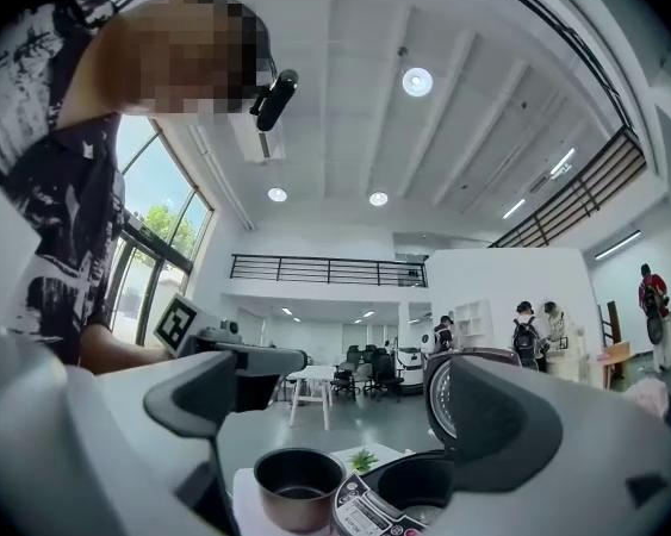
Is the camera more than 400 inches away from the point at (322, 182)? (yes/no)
No.

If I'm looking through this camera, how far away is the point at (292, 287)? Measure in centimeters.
The camera is 503 centimeters from the point at (292, 287).

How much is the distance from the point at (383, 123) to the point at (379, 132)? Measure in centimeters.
Roughly 29 centimeters in a straight line.

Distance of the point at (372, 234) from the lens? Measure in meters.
Around 6.15 meters.

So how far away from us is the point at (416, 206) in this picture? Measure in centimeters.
About 658 centimeters.

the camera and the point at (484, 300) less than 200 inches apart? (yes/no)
Yes.

